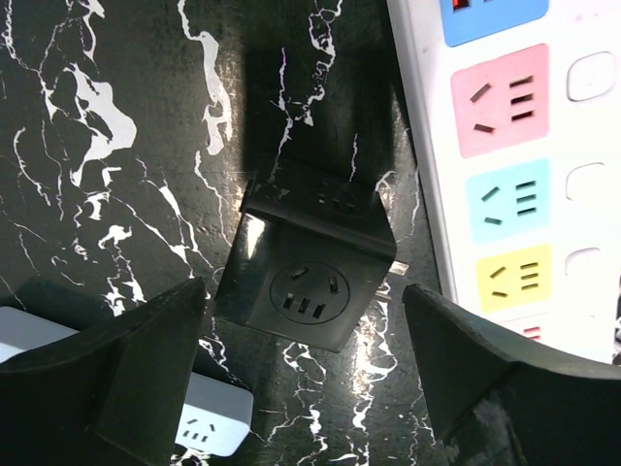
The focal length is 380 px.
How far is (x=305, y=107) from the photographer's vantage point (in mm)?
170

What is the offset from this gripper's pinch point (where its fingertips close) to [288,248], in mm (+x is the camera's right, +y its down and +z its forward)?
(-6, -15, -13)

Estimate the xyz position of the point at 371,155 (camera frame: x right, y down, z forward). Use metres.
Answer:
(0.028, -0.038, 0.180)

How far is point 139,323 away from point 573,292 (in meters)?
0.191

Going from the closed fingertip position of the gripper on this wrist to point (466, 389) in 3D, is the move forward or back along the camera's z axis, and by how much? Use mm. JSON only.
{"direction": "back", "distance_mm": 58}

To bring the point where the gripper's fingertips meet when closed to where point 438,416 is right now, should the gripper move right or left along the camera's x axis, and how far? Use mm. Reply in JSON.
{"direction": "right", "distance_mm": 39}

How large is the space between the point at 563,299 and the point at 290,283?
0.138m

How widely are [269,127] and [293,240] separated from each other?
0.219ft

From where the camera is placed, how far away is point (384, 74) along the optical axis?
0.162 meters

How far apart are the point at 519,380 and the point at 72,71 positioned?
19.8 centimetres

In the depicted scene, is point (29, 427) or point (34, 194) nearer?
point (29, 427)

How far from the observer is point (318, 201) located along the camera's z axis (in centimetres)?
14.9

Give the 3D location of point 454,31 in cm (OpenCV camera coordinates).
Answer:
(4.8, -6.9, 12.7)

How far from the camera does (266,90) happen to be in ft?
0.547

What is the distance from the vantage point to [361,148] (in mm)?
179

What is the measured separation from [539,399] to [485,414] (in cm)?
2.2

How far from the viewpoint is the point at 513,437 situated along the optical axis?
7.2cm

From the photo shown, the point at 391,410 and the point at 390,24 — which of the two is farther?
the point at 391,410

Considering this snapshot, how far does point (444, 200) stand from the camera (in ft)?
0.520

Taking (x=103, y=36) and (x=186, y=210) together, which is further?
(x=186, y=210)

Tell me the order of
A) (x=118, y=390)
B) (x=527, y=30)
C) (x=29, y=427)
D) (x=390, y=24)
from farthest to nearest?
1. (x=390, y=24)
2. (x=527, y=30)
3. (x=118, y=390)
4. (x=29, y=427)

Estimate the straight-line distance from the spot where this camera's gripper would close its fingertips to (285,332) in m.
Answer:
0.024

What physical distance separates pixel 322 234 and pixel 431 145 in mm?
57

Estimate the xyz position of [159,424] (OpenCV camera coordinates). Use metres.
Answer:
(-0.041, 0.051, 0.101)

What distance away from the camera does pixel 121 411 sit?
0.263 ft

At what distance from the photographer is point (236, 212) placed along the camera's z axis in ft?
0.646

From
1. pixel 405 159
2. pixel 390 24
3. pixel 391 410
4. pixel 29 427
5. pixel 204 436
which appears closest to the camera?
pixel 29 427
